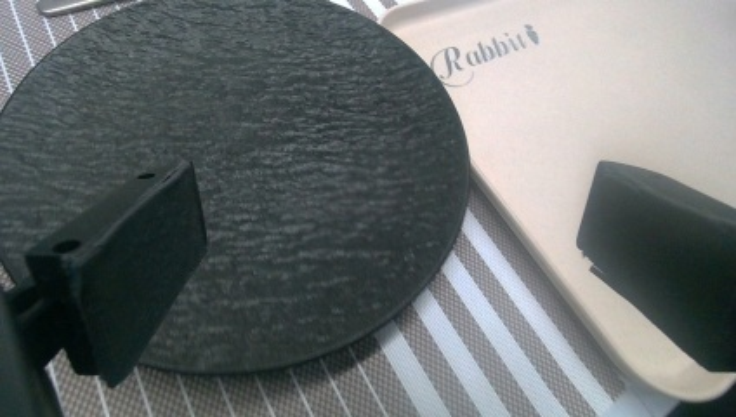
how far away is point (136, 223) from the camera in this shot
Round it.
around 6 cm
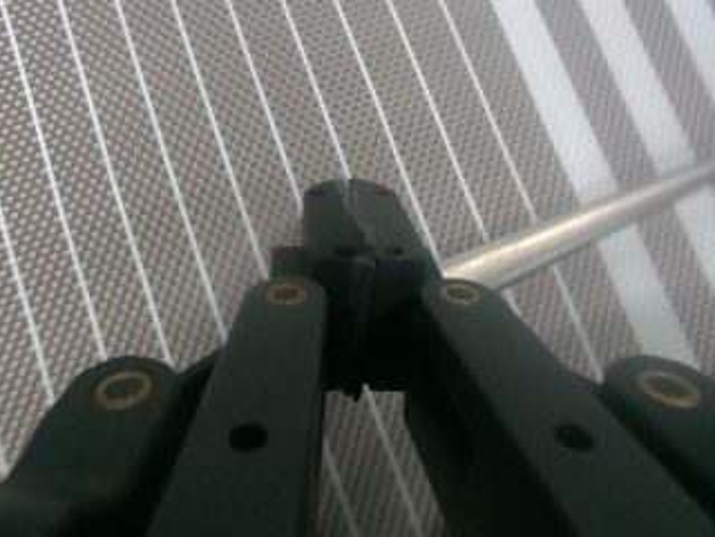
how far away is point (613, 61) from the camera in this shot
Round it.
around 13 cm
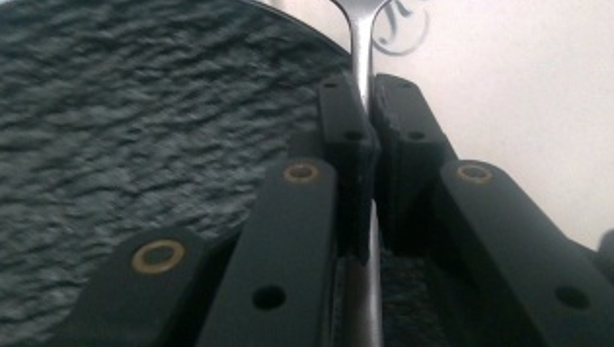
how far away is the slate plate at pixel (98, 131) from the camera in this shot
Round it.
around 14 cm
